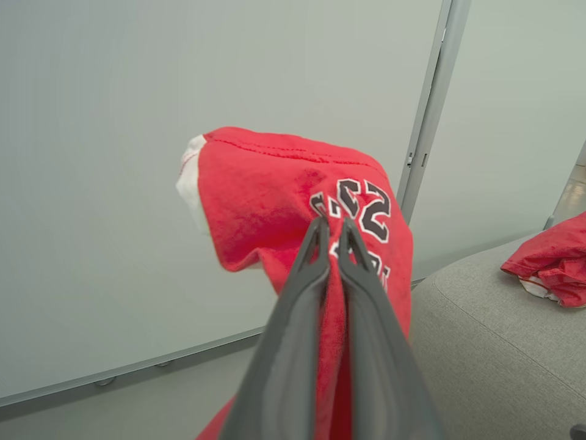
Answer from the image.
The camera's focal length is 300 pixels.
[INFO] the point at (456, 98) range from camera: 0.664 m
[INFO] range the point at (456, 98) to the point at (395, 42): 0.237 m
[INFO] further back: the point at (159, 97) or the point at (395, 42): the point at (395, 42)
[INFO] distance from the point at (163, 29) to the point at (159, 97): 0.086 m
